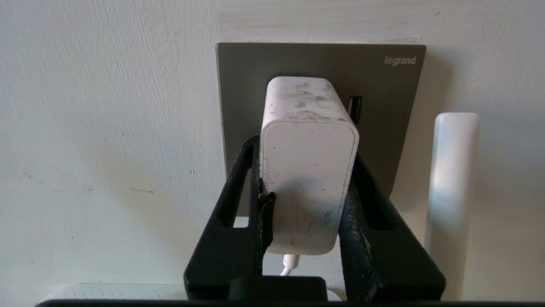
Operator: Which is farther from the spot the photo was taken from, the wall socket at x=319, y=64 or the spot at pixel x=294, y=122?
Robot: wall socket at x=319, y=64
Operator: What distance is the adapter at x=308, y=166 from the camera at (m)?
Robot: 0.092
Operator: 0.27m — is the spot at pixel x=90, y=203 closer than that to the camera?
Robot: yes
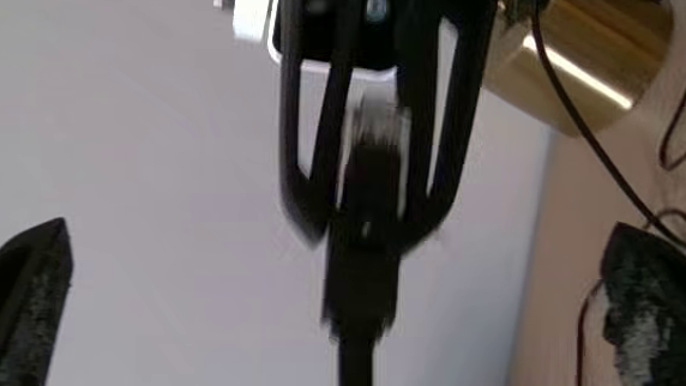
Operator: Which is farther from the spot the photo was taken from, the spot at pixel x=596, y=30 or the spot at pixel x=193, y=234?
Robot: spot at pixel x=596, y=30
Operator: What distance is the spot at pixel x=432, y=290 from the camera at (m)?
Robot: 0.582
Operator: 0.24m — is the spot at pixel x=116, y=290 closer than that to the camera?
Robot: no
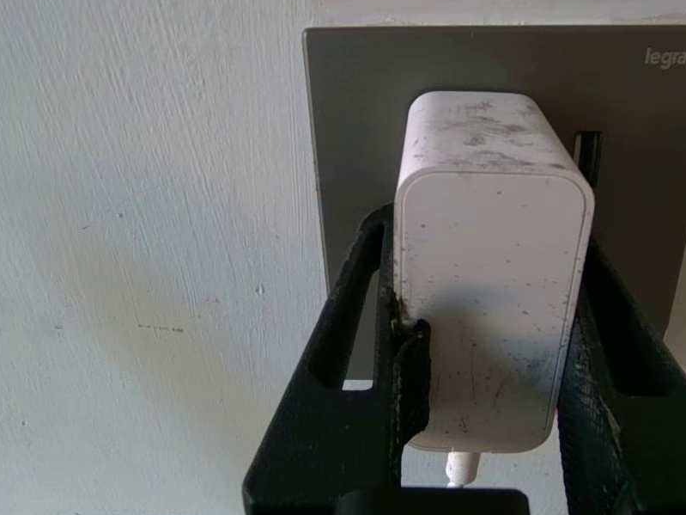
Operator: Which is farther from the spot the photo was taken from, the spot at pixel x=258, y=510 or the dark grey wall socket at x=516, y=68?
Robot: dark grey wall socket at x=516, y=68
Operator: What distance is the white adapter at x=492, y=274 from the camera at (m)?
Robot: 0.091
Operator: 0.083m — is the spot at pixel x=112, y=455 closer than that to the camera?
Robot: no
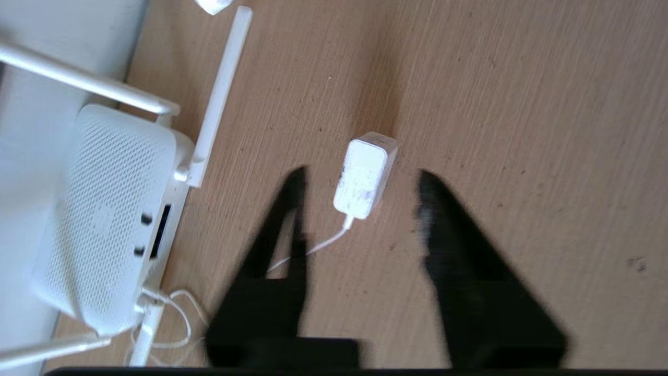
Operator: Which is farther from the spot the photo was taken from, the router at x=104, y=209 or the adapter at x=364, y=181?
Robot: router
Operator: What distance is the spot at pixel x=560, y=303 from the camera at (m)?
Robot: 0.255
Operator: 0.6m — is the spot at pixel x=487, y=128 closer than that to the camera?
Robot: yes
